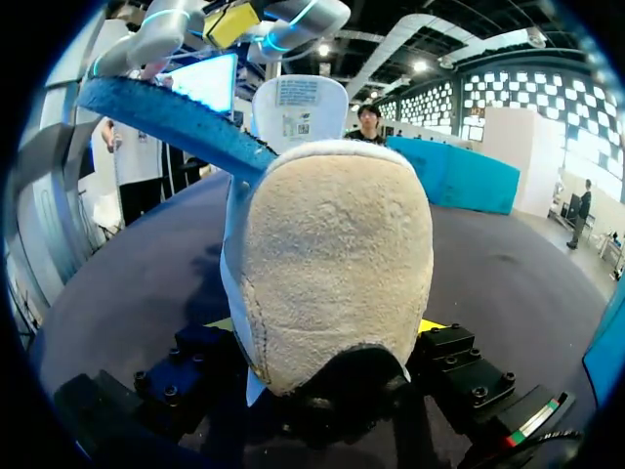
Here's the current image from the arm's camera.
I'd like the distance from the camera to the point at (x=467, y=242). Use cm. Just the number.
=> 25.7
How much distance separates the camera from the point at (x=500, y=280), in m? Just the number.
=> 0.177
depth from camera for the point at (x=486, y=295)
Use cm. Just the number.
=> 15.9
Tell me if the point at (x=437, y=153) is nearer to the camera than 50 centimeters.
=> Yes.
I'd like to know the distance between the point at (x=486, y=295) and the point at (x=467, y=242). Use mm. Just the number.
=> 121
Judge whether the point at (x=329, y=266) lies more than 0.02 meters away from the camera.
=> Yes.
